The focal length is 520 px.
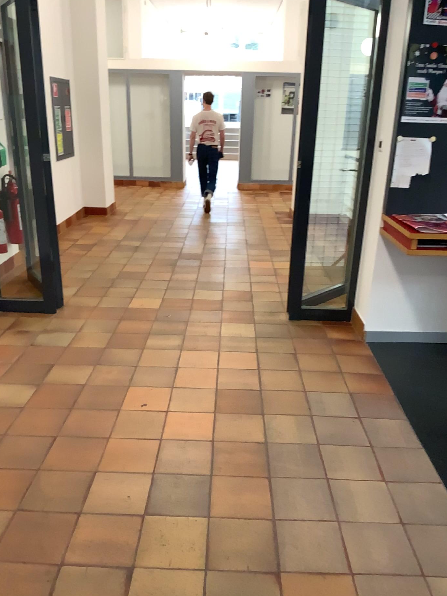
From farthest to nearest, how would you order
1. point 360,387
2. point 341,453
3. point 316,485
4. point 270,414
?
point 360,387 → point 270,414 → point 341,453 → point 316,485

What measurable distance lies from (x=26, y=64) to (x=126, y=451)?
104 inches

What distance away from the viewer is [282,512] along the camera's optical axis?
207 cm

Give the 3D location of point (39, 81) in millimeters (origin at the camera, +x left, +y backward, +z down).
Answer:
(1260, -3541, -1481)

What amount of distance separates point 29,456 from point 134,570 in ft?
2.73

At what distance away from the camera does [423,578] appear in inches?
70.7

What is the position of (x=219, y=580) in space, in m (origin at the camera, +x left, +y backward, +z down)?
(0.01, -1.76, 0.96)

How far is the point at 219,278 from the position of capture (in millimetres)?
4870

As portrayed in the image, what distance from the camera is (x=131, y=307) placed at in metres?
4.13

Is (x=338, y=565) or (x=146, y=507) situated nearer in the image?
(x=338, y=565)

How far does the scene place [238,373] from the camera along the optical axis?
3.16m

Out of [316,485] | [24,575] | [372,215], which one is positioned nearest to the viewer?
[24,575]

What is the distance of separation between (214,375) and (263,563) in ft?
4.53

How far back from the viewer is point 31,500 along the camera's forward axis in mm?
2089

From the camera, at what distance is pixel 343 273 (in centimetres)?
469

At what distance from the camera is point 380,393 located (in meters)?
2.98

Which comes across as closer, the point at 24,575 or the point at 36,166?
the point at 24,575

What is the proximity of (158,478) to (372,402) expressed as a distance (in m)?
1.29

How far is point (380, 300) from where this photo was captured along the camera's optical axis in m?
3.57

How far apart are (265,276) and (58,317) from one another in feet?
6.52

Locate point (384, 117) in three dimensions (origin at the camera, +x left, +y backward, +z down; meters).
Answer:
(-0.99, -3.20, -1.11)

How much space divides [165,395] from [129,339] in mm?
801
